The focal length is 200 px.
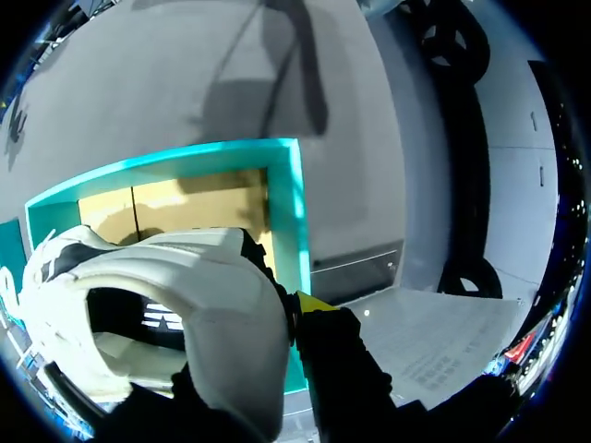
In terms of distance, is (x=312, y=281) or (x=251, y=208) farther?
(x=312, y=281)

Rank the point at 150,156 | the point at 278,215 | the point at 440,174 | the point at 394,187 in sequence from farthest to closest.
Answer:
the point at 440,174, the point at 394,187, the point at 278,215, the point at 150,156

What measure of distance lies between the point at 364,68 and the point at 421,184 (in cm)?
28.0

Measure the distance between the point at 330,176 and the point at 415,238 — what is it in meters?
0.259

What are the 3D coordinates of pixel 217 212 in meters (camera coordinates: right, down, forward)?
(-0.102, -0.012, 0.265)

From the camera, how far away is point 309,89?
27.2 cm

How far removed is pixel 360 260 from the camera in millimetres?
344

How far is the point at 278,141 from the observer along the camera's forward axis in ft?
0.457

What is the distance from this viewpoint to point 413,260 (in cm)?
38.9

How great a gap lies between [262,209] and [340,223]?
13.2 centimetres

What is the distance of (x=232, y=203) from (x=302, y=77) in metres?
0.241

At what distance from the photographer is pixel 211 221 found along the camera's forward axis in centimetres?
26.5

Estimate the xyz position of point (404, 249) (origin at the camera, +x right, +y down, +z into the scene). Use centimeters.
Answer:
(25.2, 6.3, 37.3)

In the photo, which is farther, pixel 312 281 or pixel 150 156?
pixel 312 281

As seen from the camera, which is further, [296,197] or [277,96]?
[277,96]

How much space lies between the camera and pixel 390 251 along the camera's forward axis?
36.1 centimetres

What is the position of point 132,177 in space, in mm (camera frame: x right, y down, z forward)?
(-170, -47, 158)

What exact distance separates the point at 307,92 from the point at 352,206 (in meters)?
0.208

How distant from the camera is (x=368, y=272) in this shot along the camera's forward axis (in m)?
0.354

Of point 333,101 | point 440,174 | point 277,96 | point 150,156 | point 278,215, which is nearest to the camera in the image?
point 150,156

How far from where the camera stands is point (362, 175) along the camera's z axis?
0.317m

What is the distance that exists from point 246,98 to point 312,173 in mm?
158

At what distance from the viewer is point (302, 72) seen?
0.862 ft
